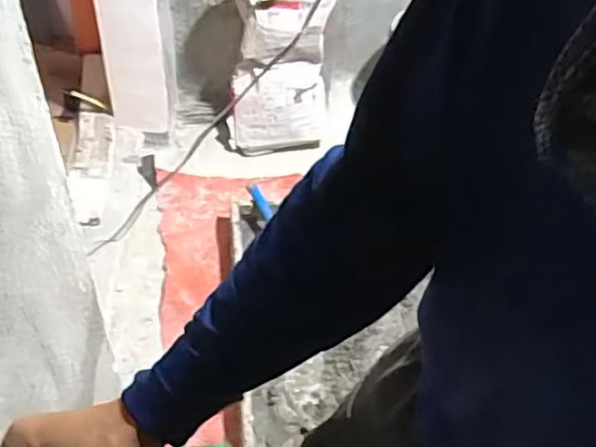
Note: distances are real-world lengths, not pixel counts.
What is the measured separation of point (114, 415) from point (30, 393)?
1.402 ft

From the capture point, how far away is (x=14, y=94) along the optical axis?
0.727 m

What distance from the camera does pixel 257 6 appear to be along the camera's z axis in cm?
178.4

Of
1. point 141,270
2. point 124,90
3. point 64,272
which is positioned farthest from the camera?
point 124,90

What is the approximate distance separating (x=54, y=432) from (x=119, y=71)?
63.07 inches

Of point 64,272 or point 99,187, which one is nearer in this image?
point 64,272

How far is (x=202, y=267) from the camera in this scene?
1.718 m

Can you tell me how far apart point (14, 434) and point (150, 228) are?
4.641ft

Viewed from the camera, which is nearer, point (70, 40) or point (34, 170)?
point (34, 170)

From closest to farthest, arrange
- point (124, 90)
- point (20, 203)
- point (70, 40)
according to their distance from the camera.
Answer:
point (20, 203), point (124, 90), point (70, 40)

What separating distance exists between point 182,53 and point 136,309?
863 millimetres

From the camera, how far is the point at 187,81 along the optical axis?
7.005 feet

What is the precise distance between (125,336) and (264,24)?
90.1 centimetres

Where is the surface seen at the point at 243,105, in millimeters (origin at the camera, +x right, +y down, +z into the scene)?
(-158, -326, 1907)

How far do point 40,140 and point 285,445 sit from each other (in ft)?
2.724

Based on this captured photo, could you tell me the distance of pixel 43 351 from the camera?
0.835 meters

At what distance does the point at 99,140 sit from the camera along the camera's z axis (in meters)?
1.903

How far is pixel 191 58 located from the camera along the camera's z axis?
6.891 feet

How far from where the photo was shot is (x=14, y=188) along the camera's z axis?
2.393 feet

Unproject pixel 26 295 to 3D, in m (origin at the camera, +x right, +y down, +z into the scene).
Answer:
(-0.323, 0.087, 0.769)

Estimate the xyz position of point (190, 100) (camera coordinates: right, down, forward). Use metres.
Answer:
(-0.356, -0.392, 2.188)

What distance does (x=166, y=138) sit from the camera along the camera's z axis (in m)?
2.025
